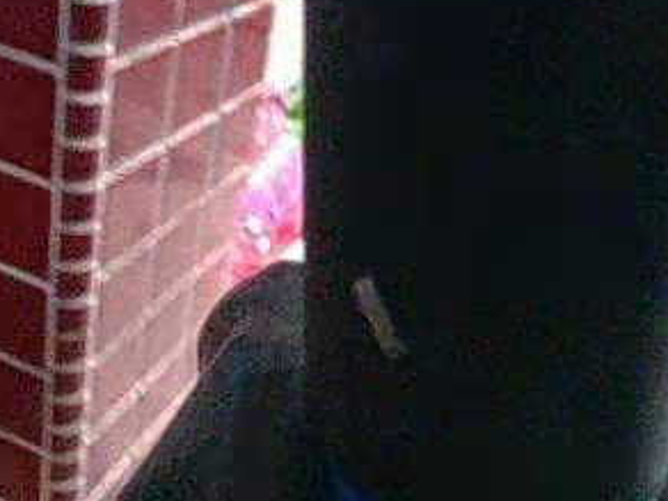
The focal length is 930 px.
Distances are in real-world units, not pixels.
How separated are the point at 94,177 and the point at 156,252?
3.34 inches

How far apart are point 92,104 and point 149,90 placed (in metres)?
0.035

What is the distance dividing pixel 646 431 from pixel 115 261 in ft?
1.156

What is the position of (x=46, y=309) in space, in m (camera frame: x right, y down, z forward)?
(-0.118, 0.024, 0.383)

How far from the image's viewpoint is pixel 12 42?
0.326 m

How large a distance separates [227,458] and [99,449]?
1.353 feet

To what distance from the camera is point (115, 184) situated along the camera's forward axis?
366mm

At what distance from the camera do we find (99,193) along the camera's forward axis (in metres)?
0.357

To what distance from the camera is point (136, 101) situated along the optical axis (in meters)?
0.357

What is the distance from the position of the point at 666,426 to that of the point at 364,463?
0.75 inches

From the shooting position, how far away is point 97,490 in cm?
46.7

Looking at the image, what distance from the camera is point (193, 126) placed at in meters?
0.416

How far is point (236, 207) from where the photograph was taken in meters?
0.510

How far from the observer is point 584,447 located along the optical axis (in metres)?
0.055

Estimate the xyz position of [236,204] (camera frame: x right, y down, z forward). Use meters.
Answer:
(-0.053, -0.025, 0.508)

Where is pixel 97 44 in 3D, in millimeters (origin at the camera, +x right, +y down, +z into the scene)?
(-82, -71, 320)

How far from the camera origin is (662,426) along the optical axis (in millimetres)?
57

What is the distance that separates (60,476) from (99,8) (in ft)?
0.752
